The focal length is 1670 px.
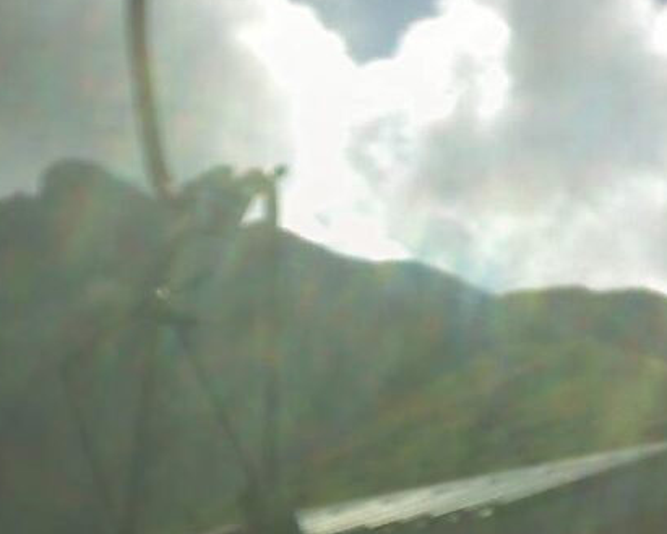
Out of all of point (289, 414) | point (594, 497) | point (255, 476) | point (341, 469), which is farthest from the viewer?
point (289, 414)

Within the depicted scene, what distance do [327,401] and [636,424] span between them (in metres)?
35.0

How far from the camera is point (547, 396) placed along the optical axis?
55992 mm

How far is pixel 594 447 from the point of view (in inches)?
1752

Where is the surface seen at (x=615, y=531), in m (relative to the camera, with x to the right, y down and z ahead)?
(1.62, 1.52, 9.54)

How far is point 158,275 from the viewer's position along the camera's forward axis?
240 inches

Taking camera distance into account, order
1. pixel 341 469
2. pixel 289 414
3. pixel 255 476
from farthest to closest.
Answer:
pixel 289 414
pixel 341 469
pixel 255 476

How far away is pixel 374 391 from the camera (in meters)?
78.8

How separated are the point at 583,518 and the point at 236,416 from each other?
190ft

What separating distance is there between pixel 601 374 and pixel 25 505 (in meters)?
30.5

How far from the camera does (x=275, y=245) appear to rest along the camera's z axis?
6.85 m

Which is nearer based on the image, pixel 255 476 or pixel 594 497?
pixel 255 476

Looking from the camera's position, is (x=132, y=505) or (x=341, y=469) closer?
(x=132, y=505)

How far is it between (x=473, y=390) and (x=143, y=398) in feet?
194

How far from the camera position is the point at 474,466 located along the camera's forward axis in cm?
4670

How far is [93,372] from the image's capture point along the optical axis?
6.33 m

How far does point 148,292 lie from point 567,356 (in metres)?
60.5

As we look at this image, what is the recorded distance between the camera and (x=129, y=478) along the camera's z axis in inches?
246

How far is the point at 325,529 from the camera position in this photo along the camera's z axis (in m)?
9.30

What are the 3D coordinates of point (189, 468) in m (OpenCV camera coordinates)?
(-5.50, 7.65, 63.33)

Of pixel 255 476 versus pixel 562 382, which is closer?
pixel 255 476

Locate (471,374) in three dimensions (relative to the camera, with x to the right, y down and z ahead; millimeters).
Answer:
(5873, 4564, 71183)

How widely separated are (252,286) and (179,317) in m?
1.76
